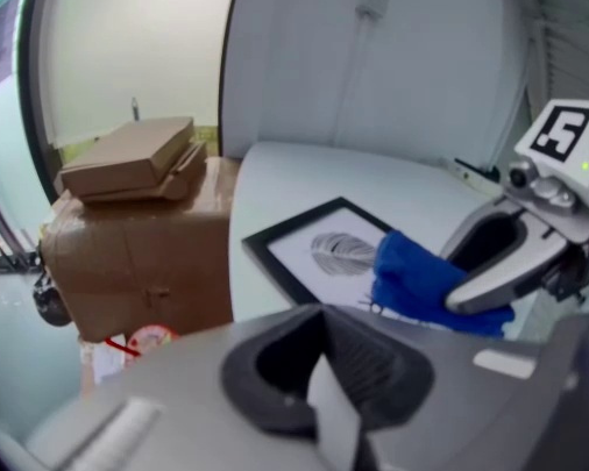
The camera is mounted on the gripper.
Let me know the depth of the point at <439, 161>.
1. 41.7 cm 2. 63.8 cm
2

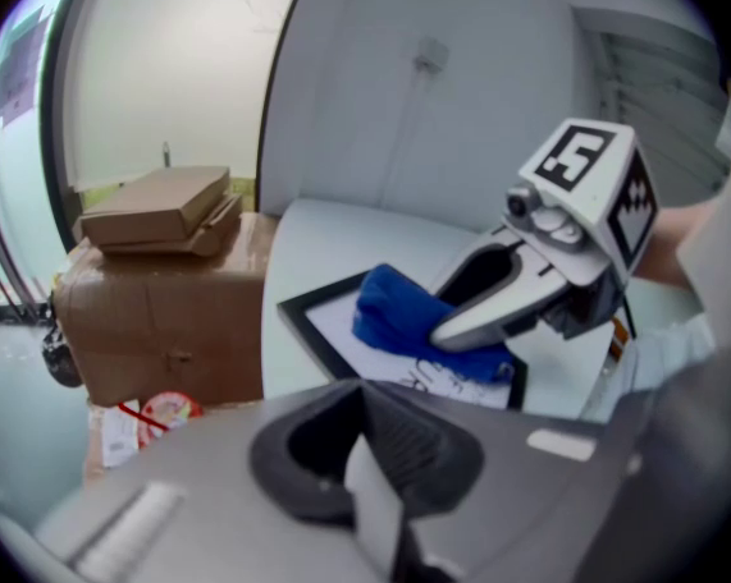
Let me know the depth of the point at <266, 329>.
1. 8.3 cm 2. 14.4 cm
2

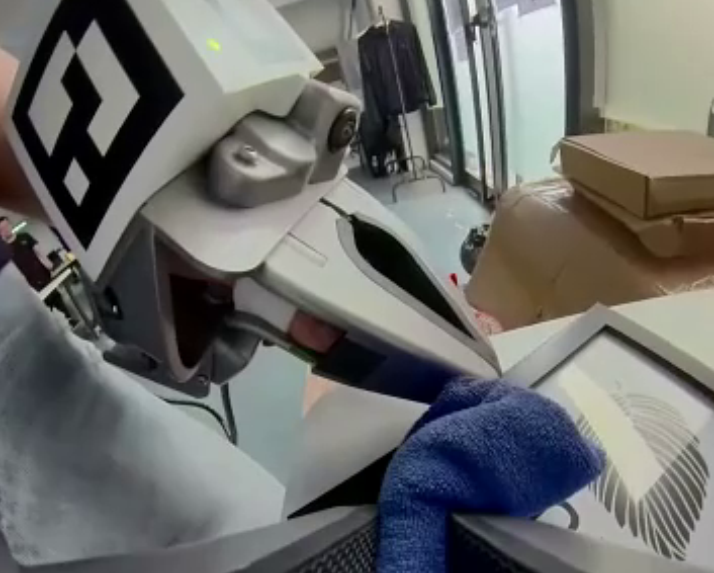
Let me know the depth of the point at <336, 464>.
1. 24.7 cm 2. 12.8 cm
2

